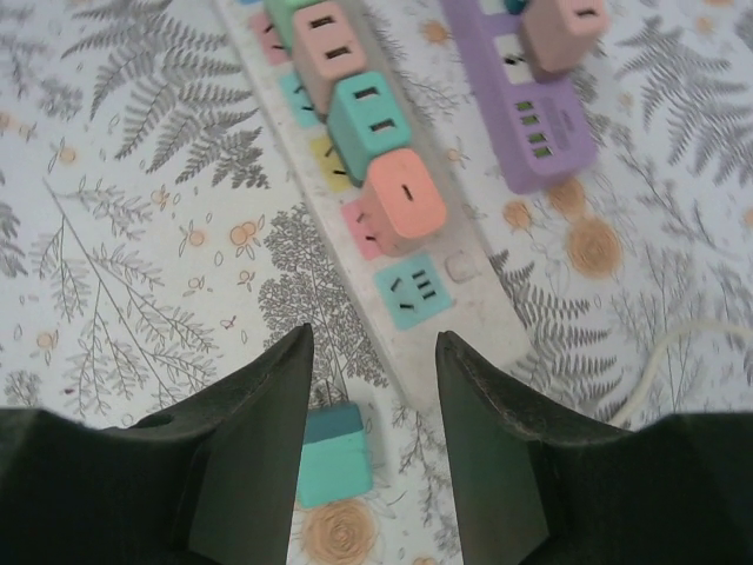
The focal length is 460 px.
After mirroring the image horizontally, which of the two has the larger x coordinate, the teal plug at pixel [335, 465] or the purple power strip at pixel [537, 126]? the teal plug
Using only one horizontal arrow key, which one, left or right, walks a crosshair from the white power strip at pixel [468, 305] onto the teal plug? left
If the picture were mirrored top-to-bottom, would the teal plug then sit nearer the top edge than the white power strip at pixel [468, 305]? yes
